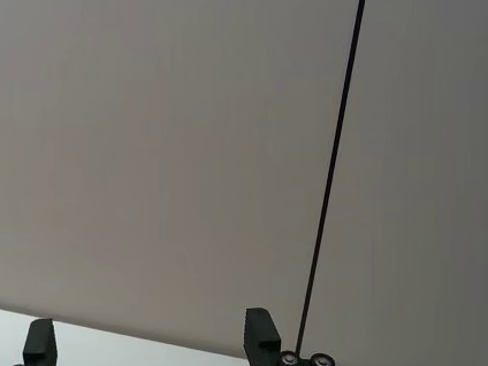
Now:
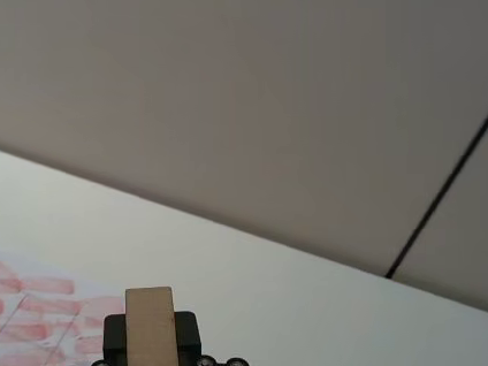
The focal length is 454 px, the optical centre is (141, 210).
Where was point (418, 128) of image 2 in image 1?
[279, 251]
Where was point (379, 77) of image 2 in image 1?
[245, 220]
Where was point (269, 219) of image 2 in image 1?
[195, 334]
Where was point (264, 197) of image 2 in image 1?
[187, 316]
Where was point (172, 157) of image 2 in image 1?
[112, 293]
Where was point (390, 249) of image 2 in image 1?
[289, 344]
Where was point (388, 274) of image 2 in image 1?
out of view
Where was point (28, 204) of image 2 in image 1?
out of view
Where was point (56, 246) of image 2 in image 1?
out of view
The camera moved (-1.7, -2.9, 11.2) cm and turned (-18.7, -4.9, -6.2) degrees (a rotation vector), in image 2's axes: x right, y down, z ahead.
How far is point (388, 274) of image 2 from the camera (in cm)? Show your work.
Same point in image 1: out of view, so can't triangulate
Depth by eye ≈ 38.4 cm
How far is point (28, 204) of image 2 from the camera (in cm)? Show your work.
Same point in image 1: out of view, so can't triangulate
Depth by eye ≈ 38.6 cm
